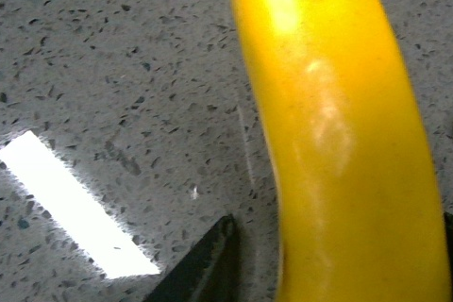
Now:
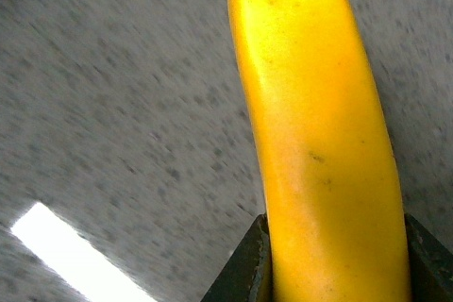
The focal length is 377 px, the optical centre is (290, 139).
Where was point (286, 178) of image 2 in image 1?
moved
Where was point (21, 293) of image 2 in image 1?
out of view
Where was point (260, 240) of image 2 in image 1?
on the gripper
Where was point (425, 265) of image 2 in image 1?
on the gripper
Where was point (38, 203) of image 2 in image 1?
out of view
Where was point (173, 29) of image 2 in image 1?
out of view
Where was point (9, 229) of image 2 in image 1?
out of view
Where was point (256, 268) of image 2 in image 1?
on the gripper
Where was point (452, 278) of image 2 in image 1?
on the gripper
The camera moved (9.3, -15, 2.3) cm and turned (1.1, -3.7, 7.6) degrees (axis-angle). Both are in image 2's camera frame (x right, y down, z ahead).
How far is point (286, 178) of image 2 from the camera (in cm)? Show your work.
Match in image 1: it moved, so can't triangulate
Depth ~ 8.0 cm
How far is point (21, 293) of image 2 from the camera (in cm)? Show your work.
Match in image 1: out of view, so can't triangulate
Depth ~ 11.9 cm
